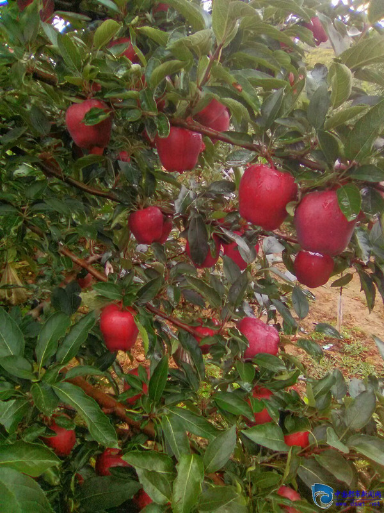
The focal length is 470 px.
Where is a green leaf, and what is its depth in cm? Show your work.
Position in the image: (88, 413)
Edges: (61, 383), (116, 446)
Size in the image = sqrt((116 - 61)^2 + (446 - 383)^2) = 84 px
True size ≈ 9.2 cm
Depth = focal length * true size / size in the image = 470 * 9.2 / 84 = 51.5 cm
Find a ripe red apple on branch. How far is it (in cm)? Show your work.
Position in the image: (265, 195)
Edges: (263, 227), (268, 166)
Size in the image = sqrt((268 - 263)^2 + (227 - 166)^2) = 61 px
True size ≈ 7.5 cm
Depth = focal length * true size / size in the image = 470 * 7.5 / 61 = 57.8 cm
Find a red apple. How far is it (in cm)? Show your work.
Position in the image: (322, 224)
Edges: (309, 193), (335, 254)
Size in the image = sqrt((335 - 309)^2 + (254 - 193)^2) = 66 px
True size ≈ 7.7 cm
Depth = focal length * true size / size in the image = 470 * 7.7 / 66 = 54.8 cm
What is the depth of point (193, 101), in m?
0.60
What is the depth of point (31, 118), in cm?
73.2
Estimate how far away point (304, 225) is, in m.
0.54
